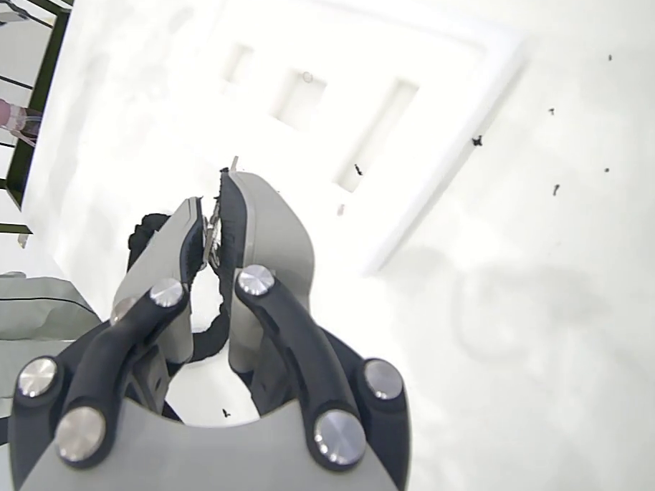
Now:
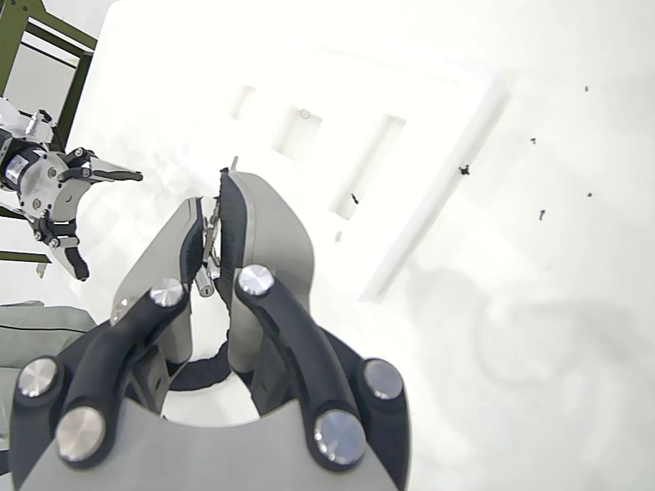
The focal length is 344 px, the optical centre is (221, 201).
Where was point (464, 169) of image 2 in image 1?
[477, 140]
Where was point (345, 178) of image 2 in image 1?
[349, 148]
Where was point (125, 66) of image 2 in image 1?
[106, 23]
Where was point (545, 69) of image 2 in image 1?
[568, 35]
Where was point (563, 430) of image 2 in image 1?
[564, 407]
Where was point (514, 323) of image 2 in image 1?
[519, 300]
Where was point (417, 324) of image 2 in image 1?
[419, 300]
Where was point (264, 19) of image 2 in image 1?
out of view
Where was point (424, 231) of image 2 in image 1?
[430, 205]
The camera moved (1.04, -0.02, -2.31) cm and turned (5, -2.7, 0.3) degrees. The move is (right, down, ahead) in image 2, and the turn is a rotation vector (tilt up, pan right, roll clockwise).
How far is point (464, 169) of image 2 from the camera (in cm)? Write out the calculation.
Same point in image 1: (477, 140)
Lens distortion: too large to triangulate
Estimated depth ≈ 27.3 cm
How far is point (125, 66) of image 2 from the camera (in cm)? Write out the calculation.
Same point in image 1: (106, 23)
Lens distortion: small
Without the rotation = (106, 23) rotated by (-5, 2.7, -0.3) degrees = (127, 62)
Parallax in y = 62 - 66 = -4 px, too small to triangulate
Estimated depth ≈ 67.9 cm
